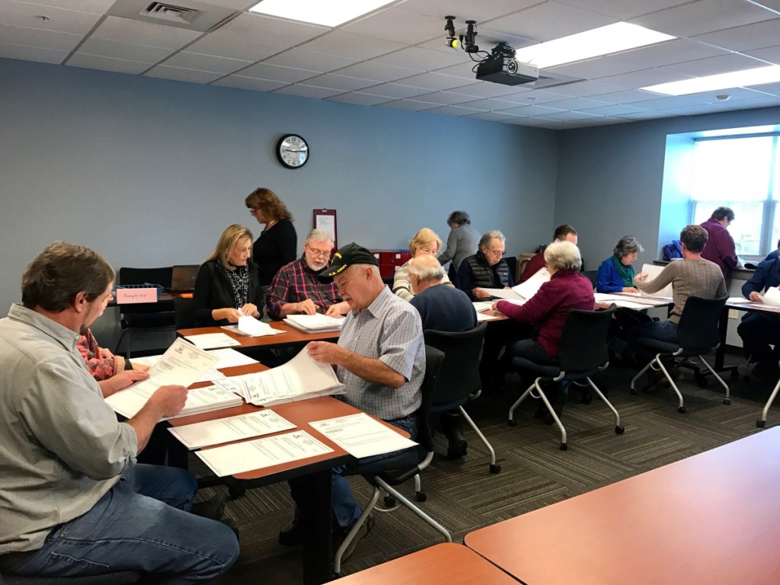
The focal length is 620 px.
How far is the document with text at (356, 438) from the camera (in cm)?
189.0
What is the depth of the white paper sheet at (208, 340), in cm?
322.9
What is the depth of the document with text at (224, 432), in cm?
190.2
